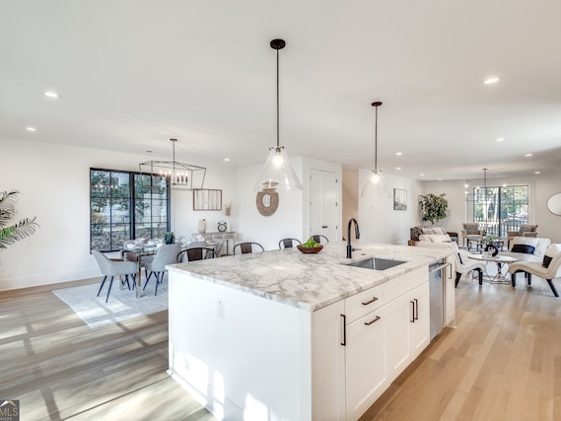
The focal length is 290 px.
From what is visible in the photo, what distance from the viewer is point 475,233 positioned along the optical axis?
1103 centimetres

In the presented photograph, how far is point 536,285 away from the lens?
216 inches

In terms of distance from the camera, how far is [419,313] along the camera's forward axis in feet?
8.61

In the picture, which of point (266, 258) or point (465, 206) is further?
point (465, 206)

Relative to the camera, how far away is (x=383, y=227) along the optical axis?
32.7ft

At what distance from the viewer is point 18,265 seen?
196 inches

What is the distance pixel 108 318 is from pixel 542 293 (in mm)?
6623

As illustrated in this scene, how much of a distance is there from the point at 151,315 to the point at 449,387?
3343 mm

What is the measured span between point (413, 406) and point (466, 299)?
3.17 meters

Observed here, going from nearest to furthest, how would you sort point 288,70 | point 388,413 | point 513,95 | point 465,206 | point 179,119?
point 388,413
point 288,70
point 513,95
point 179,119
point 465,206

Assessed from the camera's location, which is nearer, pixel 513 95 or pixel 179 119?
pixel 513 95

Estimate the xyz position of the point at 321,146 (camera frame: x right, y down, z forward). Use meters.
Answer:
(0.80, -1.25, 5.72)

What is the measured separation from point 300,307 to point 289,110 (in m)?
2.80

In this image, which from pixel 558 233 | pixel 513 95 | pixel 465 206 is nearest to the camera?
pixel 513 95

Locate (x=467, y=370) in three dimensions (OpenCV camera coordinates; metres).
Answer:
(1.61, 1.38, 2.56)

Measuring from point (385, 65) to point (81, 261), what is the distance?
6190mm

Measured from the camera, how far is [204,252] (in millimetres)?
6157

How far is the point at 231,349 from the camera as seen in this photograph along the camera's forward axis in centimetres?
186

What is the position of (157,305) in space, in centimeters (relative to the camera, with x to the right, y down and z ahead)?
(-178, 136, 415)

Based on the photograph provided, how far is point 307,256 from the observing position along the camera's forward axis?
303 cm

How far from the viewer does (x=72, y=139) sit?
16.6 feet

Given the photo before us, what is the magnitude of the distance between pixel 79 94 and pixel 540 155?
347 inches

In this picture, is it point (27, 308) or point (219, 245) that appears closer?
point (27, 308)
